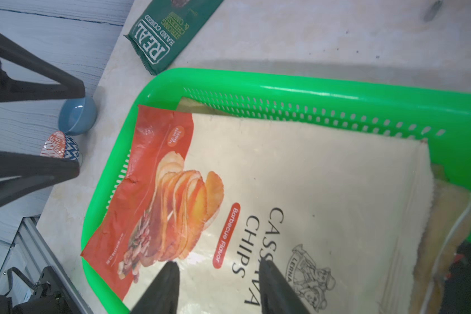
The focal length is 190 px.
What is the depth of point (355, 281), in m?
0.11
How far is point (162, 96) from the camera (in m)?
0.26
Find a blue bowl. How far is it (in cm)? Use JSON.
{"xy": [82, 120], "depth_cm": 44.6}
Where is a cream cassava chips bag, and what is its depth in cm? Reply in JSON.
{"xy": [235, 191], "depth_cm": 16.2}
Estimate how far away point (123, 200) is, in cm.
23.6
